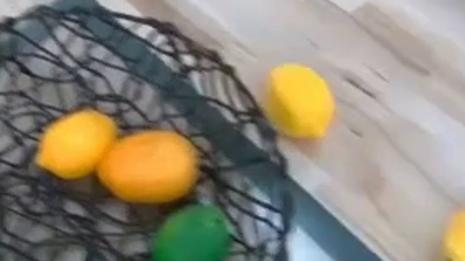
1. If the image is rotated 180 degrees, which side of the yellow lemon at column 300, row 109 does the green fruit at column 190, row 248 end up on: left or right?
right
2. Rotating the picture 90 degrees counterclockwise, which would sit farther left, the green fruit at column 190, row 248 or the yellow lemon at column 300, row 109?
the yellow lemon
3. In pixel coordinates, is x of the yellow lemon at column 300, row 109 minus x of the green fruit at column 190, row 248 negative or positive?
positive
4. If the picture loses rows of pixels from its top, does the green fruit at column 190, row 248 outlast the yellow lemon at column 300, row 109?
yes
